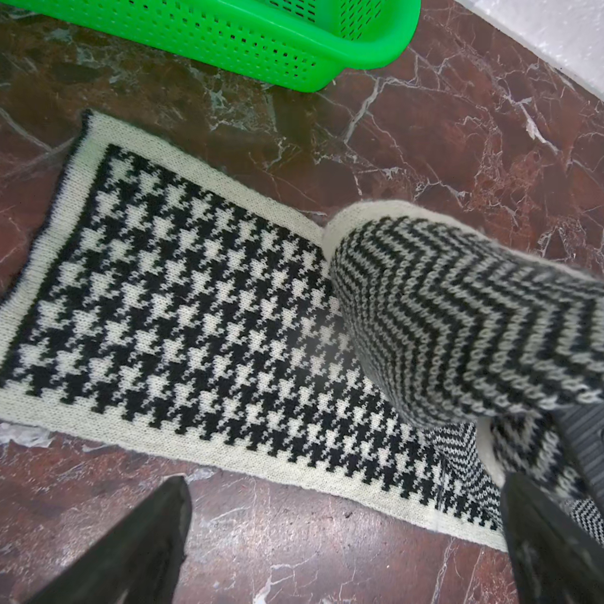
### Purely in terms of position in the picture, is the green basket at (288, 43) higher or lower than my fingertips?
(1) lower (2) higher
(2)

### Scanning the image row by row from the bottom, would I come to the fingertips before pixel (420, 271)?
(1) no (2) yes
(2)

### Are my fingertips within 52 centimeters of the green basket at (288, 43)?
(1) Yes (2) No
(1)

